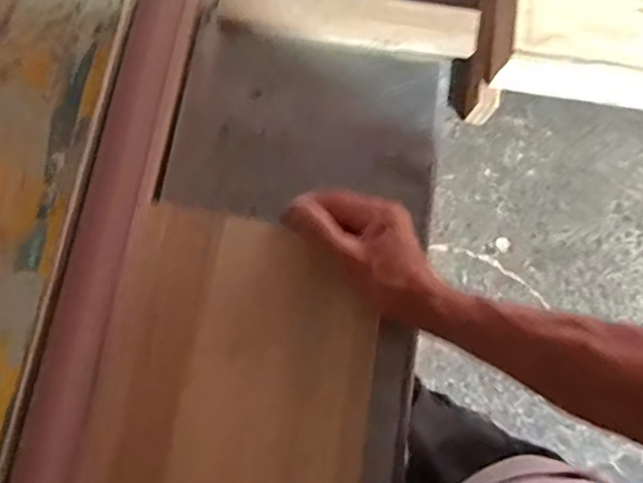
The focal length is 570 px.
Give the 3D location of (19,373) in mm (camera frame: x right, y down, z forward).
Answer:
(-175, 76, 306)

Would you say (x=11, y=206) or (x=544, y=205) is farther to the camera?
(x=544, y=205)

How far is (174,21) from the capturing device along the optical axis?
0.478m

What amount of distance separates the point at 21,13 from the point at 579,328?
0.427 m

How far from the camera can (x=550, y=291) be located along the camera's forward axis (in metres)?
1.377

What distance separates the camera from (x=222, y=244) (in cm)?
49.4

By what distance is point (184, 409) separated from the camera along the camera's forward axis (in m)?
0.478

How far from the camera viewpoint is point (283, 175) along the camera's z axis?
56.2 cm

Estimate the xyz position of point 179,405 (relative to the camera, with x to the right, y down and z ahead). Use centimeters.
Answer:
(-12.5, 13.9, 47.8)

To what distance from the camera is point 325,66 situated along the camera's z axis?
0.559 m

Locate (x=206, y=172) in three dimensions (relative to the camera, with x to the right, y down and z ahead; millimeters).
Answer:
(-117, -69, 549)

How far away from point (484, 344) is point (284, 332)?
156 millimetres

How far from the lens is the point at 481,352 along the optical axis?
0.444m

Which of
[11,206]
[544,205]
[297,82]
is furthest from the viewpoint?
[544,205]

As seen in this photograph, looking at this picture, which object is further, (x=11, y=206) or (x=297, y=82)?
(x=297, y=82)

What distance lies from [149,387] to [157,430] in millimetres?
36

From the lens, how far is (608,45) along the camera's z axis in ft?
4.129

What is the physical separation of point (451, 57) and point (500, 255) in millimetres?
884

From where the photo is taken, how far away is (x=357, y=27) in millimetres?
558

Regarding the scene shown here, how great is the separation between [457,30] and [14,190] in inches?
17.16

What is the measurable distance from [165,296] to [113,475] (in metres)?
0.149

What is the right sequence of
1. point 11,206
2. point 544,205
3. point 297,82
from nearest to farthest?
point 11,206, point 297,82, point 544,205
